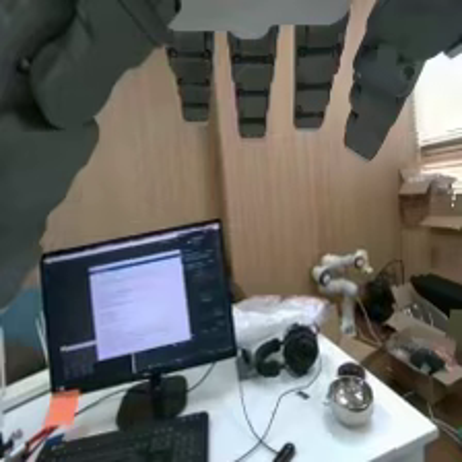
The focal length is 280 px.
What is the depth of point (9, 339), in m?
2.056
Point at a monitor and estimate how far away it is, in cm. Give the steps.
Location: (147, 306)
Edge pixels: (47, 336), (230, 314)
Span in the image = √((230 - 47)² + (336 - 314)²) = 184 px
Real span ≈ 53.6 cm
Distance from the camera = focal length × real span / span in the image = 280 × 53.6 / 184 = 81.6 cm
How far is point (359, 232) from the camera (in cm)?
301.2
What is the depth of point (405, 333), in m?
2.018
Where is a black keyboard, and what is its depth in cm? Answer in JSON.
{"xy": [184, 438], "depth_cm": 70.9}
